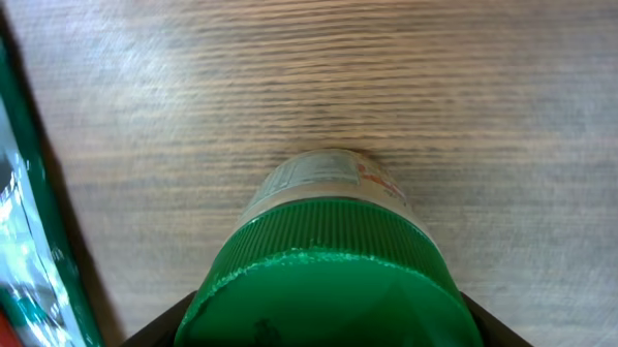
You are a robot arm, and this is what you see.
Would panning the wrist camera slightly left bring the green packet at [47, 310] nearer the image centre?
yes
Would the test x < width / 2 evaluate to true for the green packet at [47, 310]?
yes
First claim: the green-lidded jar at [329, 295] is nearer the camera than the green packet at [47, 310]. Second claim: the green packet at [47, 310] is nearer the camera than the green-lidded jar at [329, 295]. Which is false, the second claim or the first claim?
the second claim
Suppose one were moved onto the camera's line of sight to the other, both keeping their distances. Which of the green-lidded jar at [329, 295] or the green packet at [47, 310] would do the blocking?
the green-lidded jar
